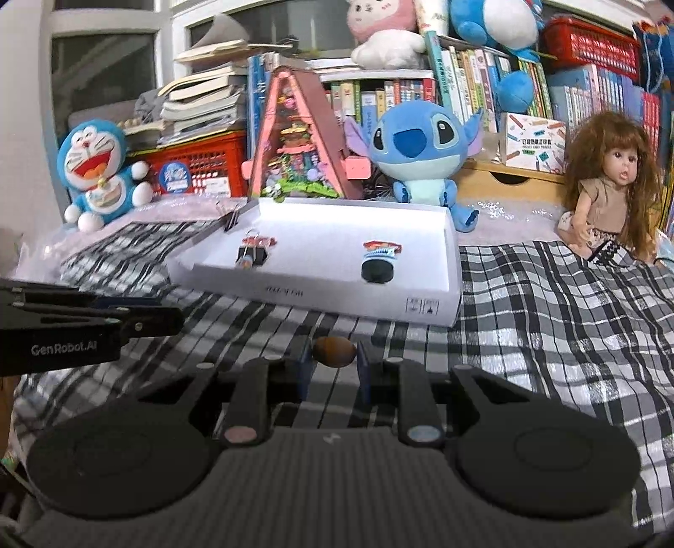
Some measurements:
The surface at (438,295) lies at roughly 242 mm from the camera.
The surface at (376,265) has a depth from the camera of 328 mm.
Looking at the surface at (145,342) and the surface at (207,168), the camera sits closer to the surface at (145,342).
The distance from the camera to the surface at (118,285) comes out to 335 mm.
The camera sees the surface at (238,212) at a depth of 441 mm.
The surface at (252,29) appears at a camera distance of 721 mm.
